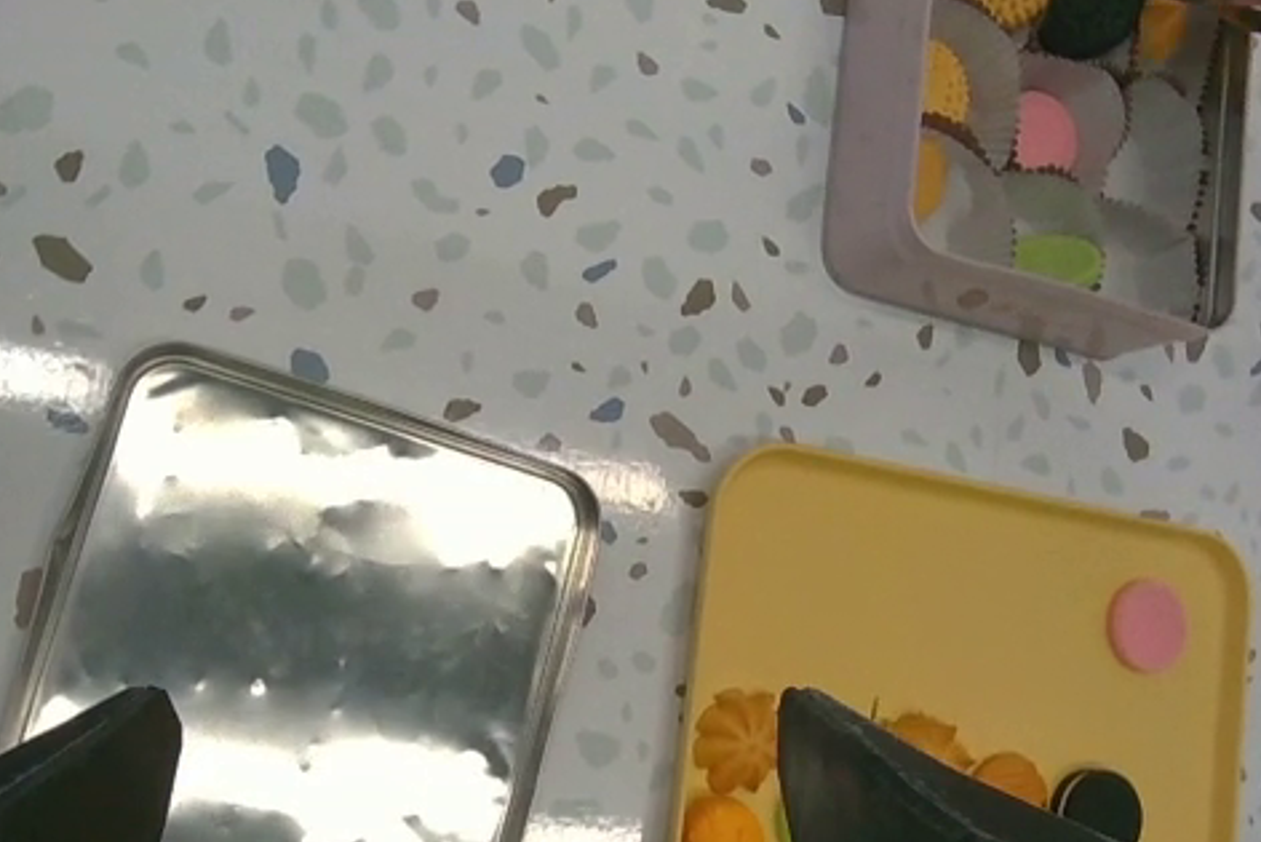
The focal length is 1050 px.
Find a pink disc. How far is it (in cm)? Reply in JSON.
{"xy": [1144, 621], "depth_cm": 50.1}
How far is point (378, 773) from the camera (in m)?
0.387
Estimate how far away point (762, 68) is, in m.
0.455
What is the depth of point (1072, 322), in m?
0.447
